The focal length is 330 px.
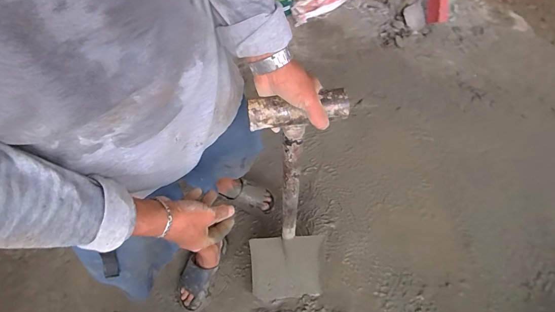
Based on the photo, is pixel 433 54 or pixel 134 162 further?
pixel 433 54

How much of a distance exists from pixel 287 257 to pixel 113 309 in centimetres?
62.3

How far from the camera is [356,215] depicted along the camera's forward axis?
1.29 meters

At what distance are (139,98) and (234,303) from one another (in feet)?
3.21

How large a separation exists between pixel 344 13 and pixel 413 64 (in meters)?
0.51

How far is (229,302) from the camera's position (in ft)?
3.73

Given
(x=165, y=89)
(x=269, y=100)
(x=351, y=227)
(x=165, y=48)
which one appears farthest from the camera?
(x=351, y=227)

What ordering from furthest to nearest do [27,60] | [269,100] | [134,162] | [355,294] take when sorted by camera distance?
[355,294] > [269,100] > [134,162] > [27,60]

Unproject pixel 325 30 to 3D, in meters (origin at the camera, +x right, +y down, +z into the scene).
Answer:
(0.252, -0.665, 1.769)

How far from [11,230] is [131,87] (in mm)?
167

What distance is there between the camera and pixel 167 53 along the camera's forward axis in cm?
33.4

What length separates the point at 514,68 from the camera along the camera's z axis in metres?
1.60

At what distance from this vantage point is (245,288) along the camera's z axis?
1.14m

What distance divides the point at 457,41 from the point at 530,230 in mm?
964

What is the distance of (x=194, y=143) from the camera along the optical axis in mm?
510

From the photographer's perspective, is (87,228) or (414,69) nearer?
(87,228)

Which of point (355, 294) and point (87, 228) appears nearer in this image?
point (87, 228)

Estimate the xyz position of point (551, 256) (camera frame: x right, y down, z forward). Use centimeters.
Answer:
(96.1, 35.3, 121.6)

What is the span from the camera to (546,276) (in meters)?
1.18

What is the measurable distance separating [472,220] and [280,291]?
0.77 metres

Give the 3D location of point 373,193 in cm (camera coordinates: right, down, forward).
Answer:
(38.0, 14.8, 133.6)

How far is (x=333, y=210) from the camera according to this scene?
1283 millimetres

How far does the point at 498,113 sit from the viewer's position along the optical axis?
1.47 m
